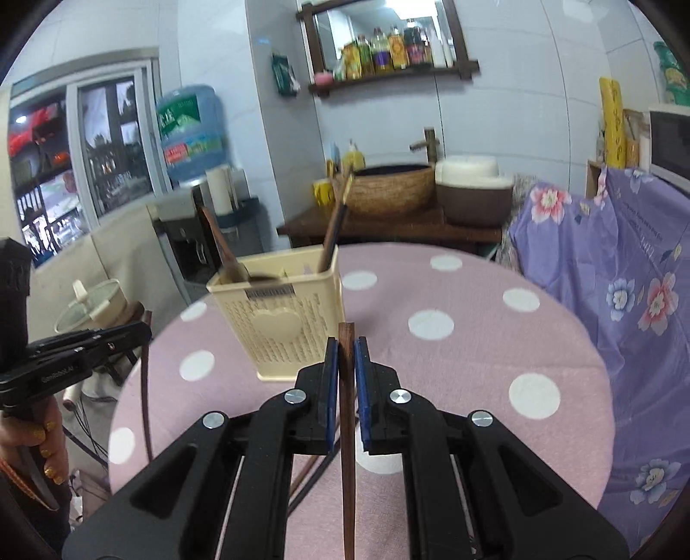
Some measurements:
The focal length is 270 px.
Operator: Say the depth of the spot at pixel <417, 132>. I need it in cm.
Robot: Roughly 99.5 cm.
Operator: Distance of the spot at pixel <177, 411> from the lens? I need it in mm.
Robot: It's roughly 288 mm from the lens.
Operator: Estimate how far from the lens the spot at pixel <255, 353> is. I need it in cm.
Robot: Around 30.8 cm.
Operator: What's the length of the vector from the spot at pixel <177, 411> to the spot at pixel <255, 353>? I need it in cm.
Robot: It comes to 16.3 cm.
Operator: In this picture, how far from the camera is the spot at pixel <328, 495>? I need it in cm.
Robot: Maybe 18.8 cm.
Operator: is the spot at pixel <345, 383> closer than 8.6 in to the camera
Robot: yes
